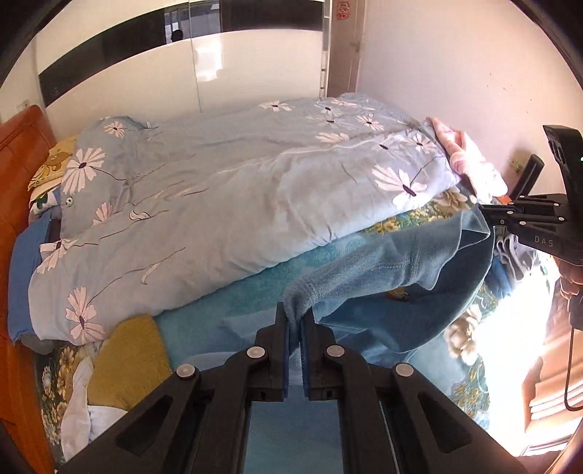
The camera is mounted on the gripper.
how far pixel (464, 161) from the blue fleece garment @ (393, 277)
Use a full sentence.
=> The blue fleece garment @ (393, 277) lies at a distance from pixel (464, 161) of about 895mm.
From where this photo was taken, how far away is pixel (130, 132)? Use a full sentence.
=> The photo places pixel (130, 132) at a depth of 787mm.
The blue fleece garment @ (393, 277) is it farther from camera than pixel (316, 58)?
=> no
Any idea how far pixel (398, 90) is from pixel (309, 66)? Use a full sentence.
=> Taking depth into account, pixel (398, 90) and pixel (309, 66) are 905mm apart.
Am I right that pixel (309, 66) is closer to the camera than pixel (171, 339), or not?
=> no
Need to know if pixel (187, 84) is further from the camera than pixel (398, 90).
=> no
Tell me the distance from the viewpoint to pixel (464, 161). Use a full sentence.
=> From the viewpoint of this photo, pixel (464, 161) is 634mm away.
